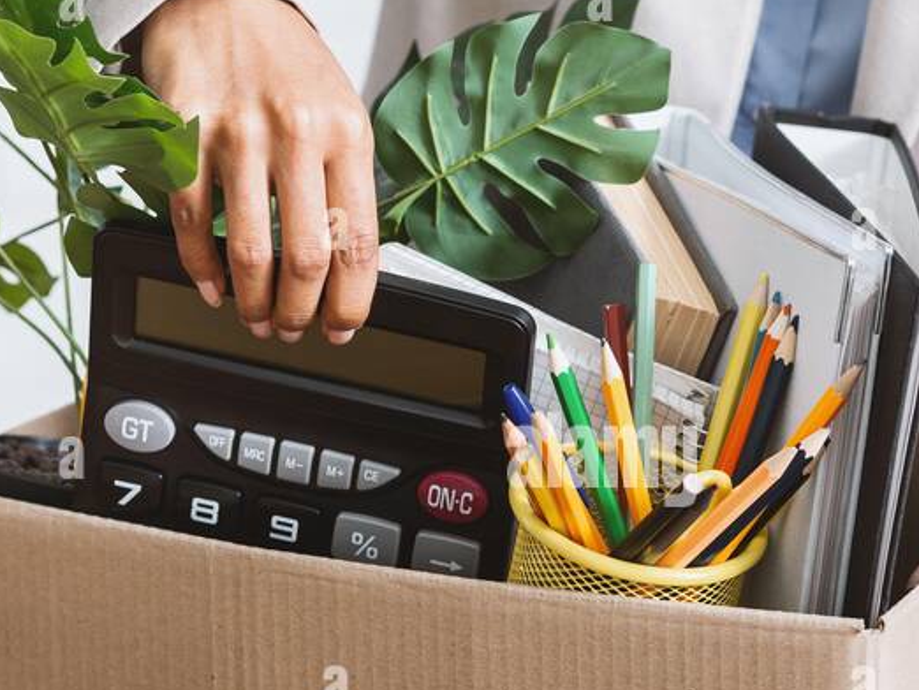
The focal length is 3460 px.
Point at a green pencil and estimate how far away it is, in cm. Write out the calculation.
Location: (587, 444)
Edges: (548, 333), (618, 543)
Size in pixels = sqrt((618 - 548)**2 + (543 - 333)**2) = 221 px
True size ~ 7.6 cm
Depth = focal length * true size / size in pixels = 3460 * 7.6 / 221 = 119.0 cm
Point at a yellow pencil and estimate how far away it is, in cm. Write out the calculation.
Location: (733, 370)
Edges: (703, 470), (763, 273)
Size in pixels = sqrt((763 - 703)**2 + (470 - 273)**2) = 206 px
True size ~ 7.2 cm
Depth = focal length * true size / size in pixels = 3460 * 7.2 / 206 = 120.9 cm
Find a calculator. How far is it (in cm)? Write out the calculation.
Location: (303, 418)
Edges: (88, 377), (504, 460)
Size in pixels = sqrt((504 - 88)**2 + (460 - 377)**2) = 424 px
True size ~ 15.2 cm
Depth = focal length * true size / size in pixels = 3460 * 15.2 / 424 = 124.0 cm
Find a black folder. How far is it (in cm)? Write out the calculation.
Location: (896, 331)
Edges: (851, 117), (877, 620)
Size in pixels = sqrt((877 - 851)**2 + (620 - 117)**2) = 504 px
True size ~ 17.5 cm
Depth = focal length * true size / size in pixels = 3460 * 17.5 / 504 = 120.1 cm
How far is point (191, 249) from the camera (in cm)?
123.0
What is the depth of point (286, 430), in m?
1.24
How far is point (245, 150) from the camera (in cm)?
122.7
